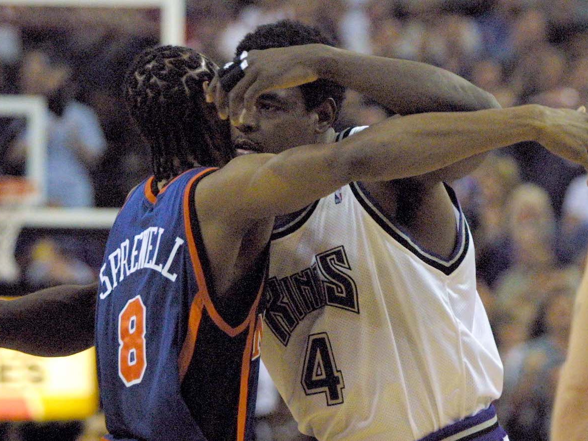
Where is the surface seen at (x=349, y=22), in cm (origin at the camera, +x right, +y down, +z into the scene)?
(59, -211, 2166)

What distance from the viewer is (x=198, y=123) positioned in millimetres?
6240

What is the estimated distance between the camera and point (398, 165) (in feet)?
18.0

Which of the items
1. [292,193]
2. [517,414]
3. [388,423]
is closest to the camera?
[292,193]

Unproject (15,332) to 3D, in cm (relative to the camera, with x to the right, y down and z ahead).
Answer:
(-99, 40, 724)

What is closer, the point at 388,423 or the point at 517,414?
the point at 388,423

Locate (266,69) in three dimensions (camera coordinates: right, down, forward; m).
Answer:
(-0.08, -0.42, 5.65)

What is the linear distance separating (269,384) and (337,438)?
1027cm

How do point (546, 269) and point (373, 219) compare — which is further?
point (546, 269)

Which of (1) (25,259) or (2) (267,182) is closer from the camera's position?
(2) (267,182)

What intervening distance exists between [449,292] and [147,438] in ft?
4.19

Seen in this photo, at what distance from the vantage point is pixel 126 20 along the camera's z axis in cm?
1752

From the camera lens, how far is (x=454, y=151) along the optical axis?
549cm

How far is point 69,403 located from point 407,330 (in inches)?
439

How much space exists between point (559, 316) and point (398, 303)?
402 inches

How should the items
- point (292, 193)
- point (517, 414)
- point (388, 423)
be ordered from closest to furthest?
point (292, 193) → point (388, 423) → point (517, 414)

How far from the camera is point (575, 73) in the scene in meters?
21.6

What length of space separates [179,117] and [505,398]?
10754 mm

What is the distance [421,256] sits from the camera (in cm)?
649

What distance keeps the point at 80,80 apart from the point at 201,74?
11678 millimetres

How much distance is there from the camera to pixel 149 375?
584 cm

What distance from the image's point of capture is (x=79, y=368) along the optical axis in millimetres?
17473

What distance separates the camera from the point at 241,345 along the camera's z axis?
5964 millimetres
